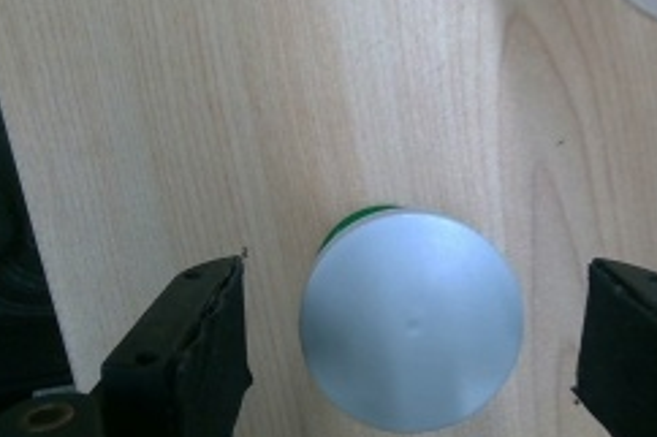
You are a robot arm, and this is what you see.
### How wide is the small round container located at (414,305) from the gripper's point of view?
approximately 3.9 cm

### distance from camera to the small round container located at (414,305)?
approximately 10.3 cm

